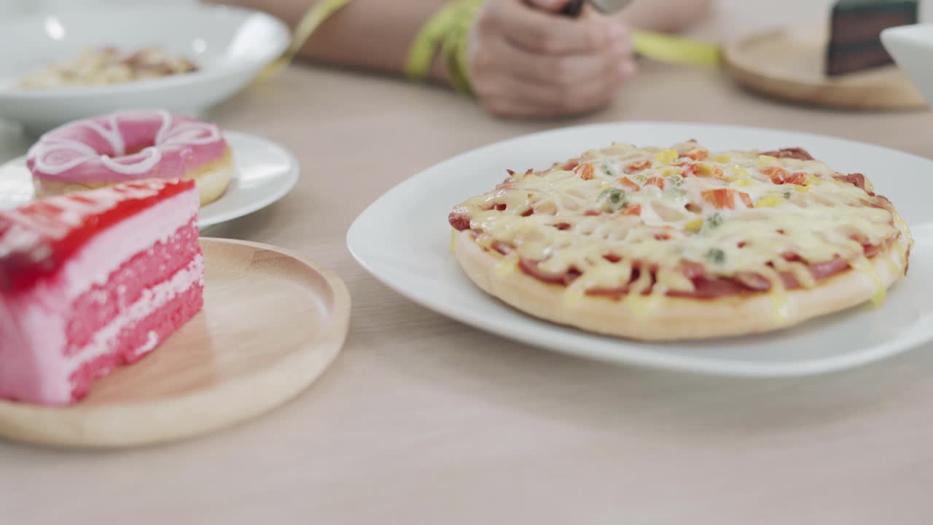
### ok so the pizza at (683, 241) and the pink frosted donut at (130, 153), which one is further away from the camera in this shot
pink frosted donut

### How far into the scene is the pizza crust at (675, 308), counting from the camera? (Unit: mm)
468

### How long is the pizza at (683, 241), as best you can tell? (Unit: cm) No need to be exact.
17

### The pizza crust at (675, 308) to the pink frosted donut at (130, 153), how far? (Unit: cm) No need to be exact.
30

